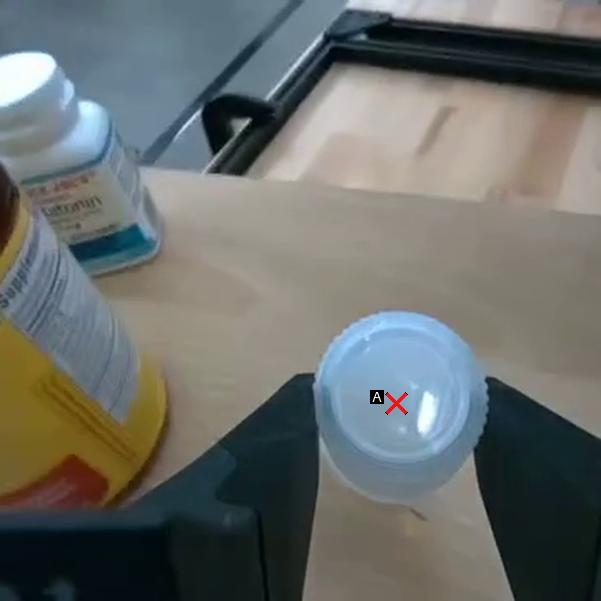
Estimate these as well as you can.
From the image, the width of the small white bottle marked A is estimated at 32 mm.
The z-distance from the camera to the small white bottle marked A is 96 mm.
